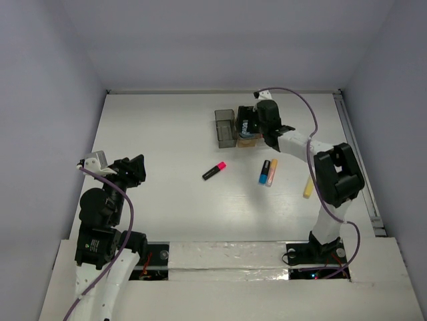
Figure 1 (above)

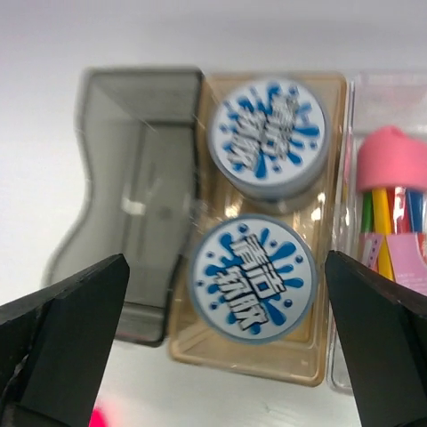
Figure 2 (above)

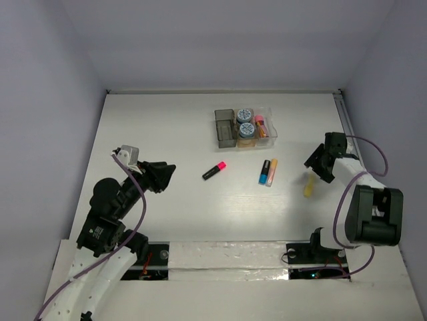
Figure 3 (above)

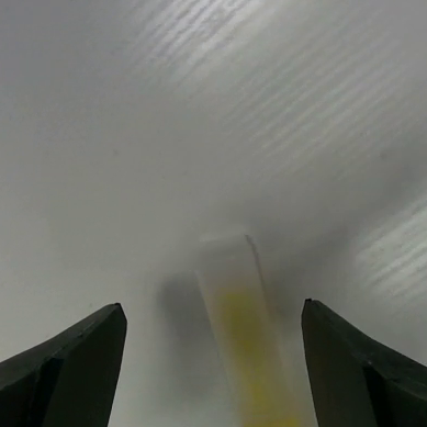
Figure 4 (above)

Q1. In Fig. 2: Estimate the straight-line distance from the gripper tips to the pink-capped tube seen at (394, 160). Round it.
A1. 12 cm

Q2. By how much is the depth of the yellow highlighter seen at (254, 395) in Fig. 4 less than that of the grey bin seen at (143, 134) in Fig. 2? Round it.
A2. 9 cm

